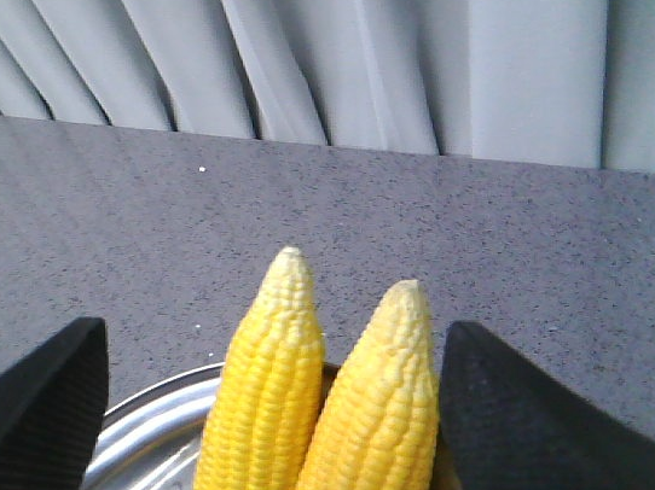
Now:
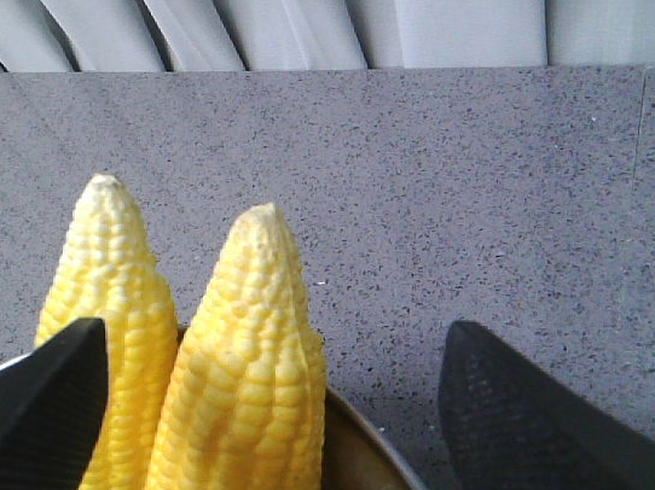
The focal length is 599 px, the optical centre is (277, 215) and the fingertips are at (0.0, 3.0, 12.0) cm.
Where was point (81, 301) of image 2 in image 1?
[271, 333]
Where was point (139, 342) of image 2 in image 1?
[305, 367]
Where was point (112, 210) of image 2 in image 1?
[299, 273]
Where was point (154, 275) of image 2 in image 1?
[315, 320]
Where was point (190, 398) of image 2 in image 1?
[351, 409]
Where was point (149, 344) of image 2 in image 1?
[311, 369]
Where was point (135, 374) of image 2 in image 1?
[301, 390]
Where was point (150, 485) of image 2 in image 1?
[311, 470]
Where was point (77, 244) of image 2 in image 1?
[272, 293]
